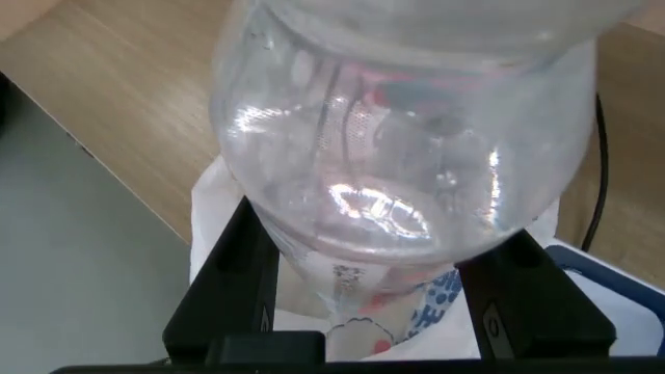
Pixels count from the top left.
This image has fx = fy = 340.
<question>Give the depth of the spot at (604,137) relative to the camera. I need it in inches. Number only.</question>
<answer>13.3</answer>
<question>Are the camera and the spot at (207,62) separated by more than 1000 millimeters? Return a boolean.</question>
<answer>False</answer>
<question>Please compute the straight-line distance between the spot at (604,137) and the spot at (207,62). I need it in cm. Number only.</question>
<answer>46.3</answer>
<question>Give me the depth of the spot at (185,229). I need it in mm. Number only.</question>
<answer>332</answer>
